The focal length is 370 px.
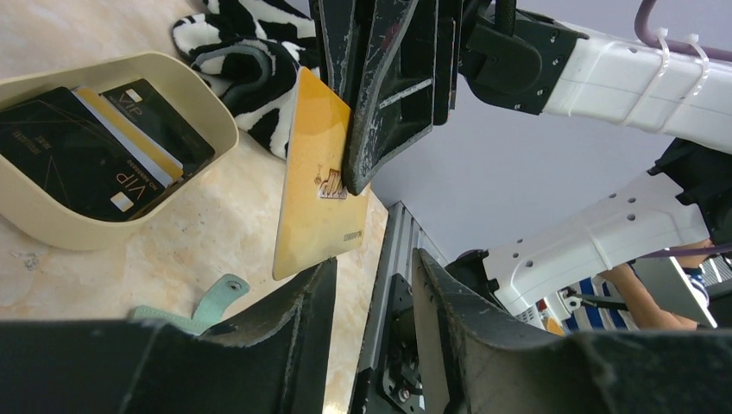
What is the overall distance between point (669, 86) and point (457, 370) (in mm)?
303

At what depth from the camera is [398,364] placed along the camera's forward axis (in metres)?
0.435

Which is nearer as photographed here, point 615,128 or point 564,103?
point 564,103

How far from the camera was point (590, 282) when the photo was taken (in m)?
1.405

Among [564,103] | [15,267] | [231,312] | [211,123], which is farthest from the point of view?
[211,123]

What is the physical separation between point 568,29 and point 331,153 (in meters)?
0.206

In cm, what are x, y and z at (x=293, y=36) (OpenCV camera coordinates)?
(-12.0, -25.9, 56.4)

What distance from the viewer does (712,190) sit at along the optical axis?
0.312m

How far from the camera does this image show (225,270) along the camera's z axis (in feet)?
1.030

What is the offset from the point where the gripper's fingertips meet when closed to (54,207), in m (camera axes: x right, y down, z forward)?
(-0.163, -0.019, 0.040)

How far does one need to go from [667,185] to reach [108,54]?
51.7cm

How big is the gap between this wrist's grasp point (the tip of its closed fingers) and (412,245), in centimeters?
54.7

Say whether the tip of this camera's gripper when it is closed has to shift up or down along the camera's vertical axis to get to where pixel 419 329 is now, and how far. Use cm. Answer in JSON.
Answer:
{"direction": "down", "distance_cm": 1.9}

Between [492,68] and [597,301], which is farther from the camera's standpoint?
[597,301]

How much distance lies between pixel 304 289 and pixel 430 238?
71.0 centimetres

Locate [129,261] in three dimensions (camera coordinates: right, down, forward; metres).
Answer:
(-0.165, 0.037, 0.250)

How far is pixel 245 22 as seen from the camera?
49.5cm

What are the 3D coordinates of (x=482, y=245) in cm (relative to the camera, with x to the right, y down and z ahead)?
(23.2, 8.0, 78.2)

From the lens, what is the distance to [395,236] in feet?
2.116

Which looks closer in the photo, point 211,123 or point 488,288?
point 211,123

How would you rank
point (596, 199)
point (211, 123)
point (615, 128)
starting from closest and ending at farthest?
point (211, 123)
point (615, 128)
point (596, 199)

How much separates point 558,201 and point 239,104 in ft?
1.965

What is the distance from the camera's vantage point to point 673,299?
91.9 cm

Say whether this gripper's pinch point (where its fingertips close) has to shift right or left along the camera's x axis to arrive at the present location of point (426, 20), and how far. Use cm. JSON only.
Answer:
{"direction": "right", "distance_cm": 2.4}

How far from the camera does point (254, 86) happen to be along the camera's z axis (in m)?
0.370

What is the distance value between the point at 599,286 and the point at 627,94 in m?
1.360

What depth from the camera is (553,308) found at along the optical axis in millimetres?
1313
